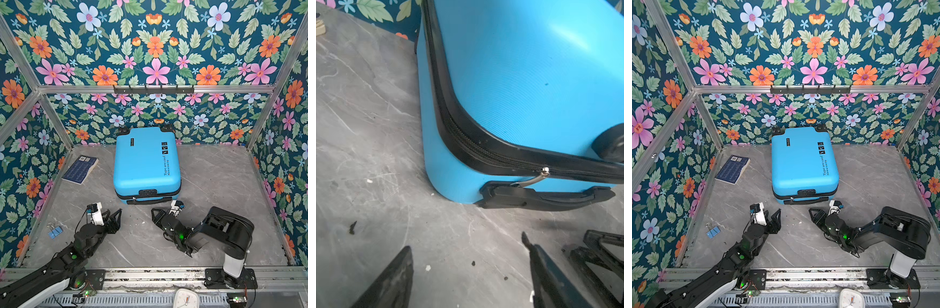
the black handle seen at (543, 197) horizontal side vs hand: Right.
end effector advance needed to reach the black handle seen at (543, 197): 9.7 centimetres.
